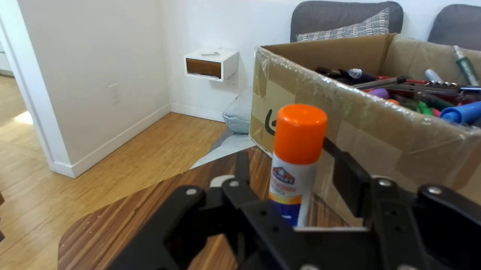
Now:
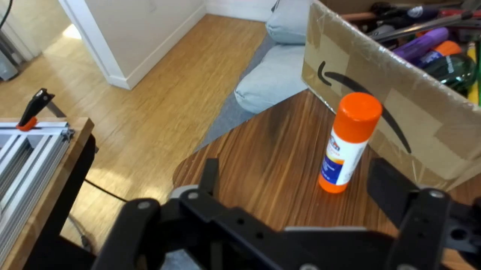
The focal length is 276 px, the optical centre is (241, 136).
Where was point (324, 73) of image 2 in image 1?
[272, 123]
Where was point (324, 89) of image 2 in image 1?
[271, 141]
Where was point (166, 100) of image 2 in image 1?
[113, 190]
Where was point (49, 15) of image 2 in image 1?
[5, 101]
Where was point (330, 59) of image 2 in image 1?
[276, 105]
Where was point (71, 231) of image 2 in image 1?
out of view
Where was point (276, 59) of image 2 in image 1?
[231, 145]
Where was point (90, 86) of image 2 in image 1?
[28, 172]
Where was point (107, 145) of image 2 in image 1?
[26, 241]
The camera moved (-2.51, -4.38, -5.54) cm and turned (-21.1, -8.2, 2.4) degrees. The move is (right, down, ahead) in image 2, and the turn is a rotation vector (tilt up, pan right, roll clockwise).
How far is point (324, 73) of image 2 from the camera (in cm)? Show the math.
In image 1: (272, 123)
Lens distortion: small
With the camera's turn undone = (272, 123) rotated by (21.1, 8.2, -2.4) degrees = (315, 10)
Parallax in y = 10 - 73 = -63 px
Pixels from centre = 10 - 136 = -126 px
Depth = (focal length × move down - pixels from centre × move ahead) / parallax = (276 × (-4.38) - (-126) × (-5.54)) / (-63) = (-1208.88 - 698.04) / (-63) = -1906.92 / (-63) = 30.3 cm
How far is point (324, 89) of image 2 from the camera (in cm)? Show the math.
In image 1: (271, 141)
Lens distortion: small
With the camera's turn undone = (271, 141) rotated by (21.1, 8.2, -2.4) degrees = (314, 31)
Parallax in y = 31 - 89 = -58 px
Pixels from centre = 31 - 136 = -105 px
Depth = (focal length × move down - pixels from centre × move ahead) / parallax = (276 × (-4.38) - (-105) × (-5.54)) / (-58) = (-1208.88 - 581.7) / (-58) = -1790.58 / (-58) = 30.9 cm
